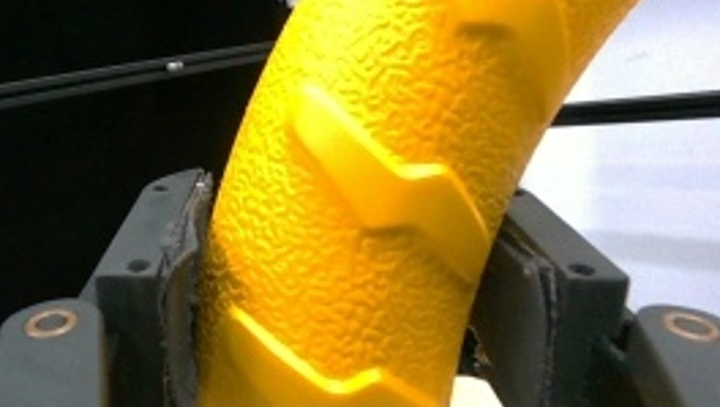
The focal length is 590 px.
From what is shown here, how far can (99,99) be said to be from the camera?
1.071 meters

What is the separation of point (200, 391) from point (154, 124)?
1169mm

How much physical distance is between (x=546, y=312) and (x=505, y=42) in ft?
0.113

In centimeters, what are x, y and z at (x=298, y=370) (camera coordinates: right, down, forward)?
(-0.8, 2.2, 7.8)

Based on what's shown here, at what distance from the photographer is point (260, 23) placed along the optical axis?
4.403 feet

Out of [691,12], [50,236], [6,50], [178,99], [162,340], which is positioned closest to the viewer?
[162,340]

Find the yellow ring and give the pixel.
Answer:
[361, 198]

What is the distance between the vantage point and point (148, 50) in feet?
3.758

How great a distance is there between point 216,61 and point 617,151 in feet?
3.706

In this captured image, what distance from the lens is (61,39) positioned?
1.013m

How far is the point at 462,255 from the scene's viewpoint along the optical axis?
3.20 inches

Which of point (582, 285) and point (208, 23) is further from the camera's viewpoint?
point (208, 23)

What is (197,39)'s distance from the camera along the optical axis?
1.225 meters

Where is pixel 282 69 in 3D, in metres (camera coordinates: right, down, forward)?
(-0.011, -0.018, 0.080)

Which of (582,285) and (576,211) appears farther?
(576,211)

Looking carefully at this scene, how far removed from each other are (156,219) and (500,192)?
0.161 feet

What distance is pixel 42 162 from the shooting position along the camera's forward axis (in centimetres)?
102.1

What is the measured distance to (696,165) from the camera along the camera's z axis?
1.602 meters
